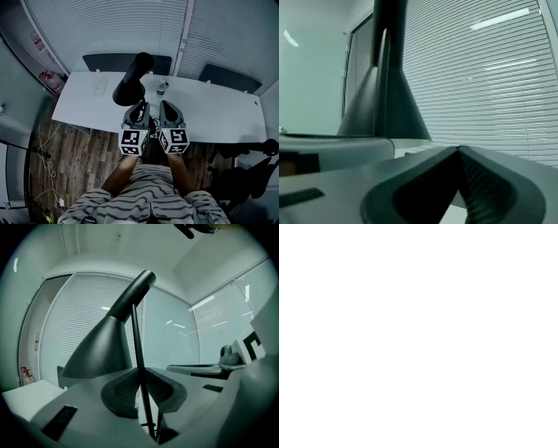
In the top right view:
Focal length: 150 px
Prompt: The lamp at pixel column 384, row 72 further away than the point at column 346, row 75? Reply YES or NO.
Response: NO

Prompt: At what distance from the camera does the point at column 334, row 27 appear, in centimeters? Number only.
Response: 187.1

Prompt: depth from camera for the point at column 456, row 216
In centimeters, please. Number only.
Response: 68.8

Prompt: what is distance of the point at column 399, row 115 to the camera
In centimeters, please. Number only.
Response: 17.2

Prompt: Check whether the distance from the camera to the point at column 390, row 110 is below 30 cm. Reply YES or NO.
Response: YES

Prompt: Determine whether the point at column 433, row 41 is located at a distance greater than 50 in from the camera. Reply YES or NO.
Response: NO

